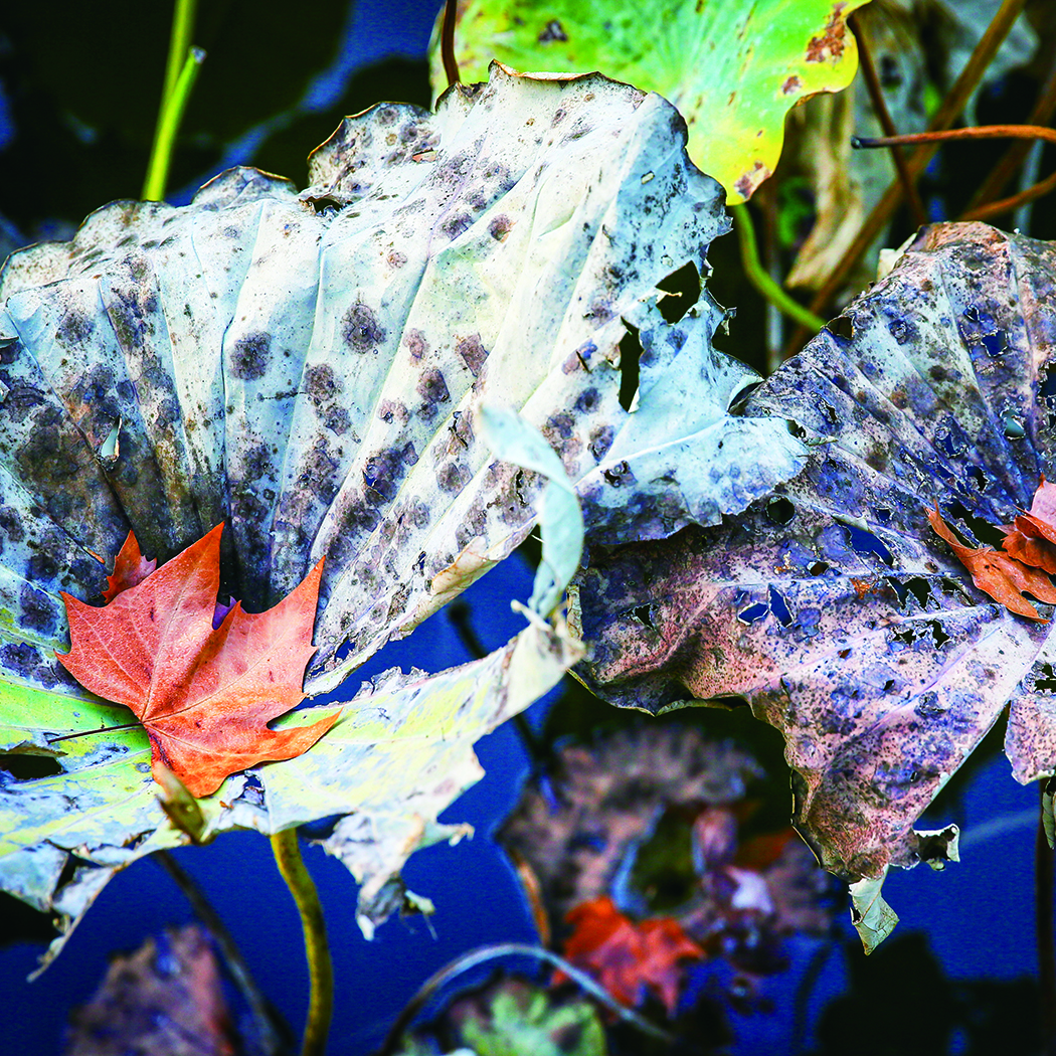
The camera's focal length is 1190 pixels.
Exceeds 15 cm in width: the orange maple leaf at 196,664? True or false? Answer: false
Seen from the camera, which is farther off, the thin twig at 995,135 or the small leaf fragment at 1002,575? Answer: The thin twig, by depth.
